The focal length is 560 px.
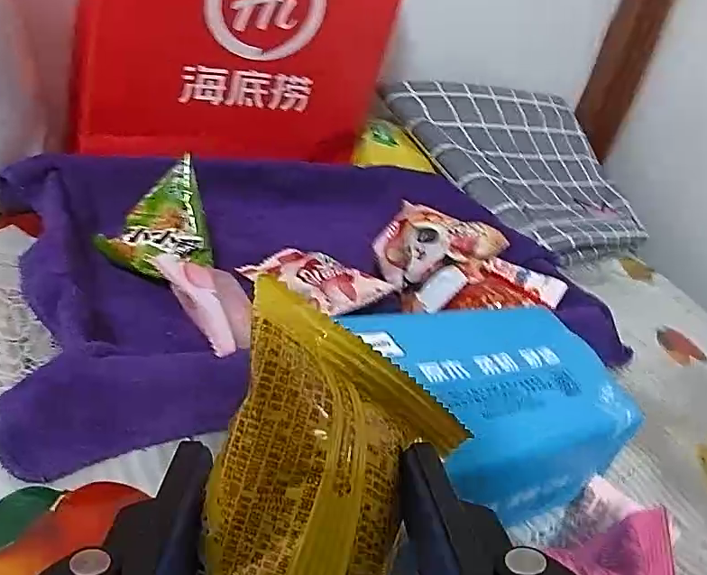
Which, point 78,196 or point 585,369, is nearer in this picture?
point 585,369

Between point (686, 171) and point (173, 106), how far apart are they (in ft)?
2.217

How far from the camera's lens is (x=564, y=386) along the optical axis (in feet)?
0.721

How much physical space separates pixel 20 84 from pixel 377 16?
257 mm

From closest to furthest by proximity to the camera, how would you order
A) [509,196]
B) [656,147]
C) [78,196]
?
[78,196] → [509,196] → [656,147]

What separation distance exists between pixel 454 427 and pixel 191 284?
135 millimetres

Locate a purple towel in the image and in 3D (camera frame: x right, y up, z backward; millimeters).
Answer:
[99,384], at (-90, -34, -181)

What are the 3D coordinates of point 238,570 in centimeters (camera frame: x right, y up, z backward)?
(-1.9, -4.8, -8.3)

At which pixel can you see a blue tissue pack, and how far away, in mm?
[505,403], 199 mm

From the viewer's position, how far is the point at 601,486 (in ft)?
0.764

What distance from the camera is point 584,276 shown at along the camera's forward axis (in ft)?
1.651

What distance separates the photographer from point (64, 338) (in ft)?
0.641

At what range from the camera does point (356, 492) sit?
8.9cm

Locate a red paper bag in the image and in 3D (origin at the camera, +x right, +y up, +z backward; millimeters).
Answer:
(243, 5), at (-68, 186, -327)

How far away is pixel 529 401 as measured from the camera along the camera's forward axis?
0.670ft

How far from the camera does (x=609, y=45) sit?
2.281 ft

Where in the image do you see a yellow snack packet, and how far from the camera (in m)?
(316, 502), 0.087 m

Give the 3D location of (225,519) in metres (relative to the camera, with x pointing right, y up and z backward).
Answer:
(-0.021, -0.040, -0.087)

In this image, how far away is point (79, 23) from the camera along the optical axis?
324 mm

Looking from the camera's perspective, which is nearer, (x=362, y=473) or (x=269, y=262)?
(x=362, y=473)

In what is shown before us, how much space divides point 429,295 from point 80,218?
214 mm
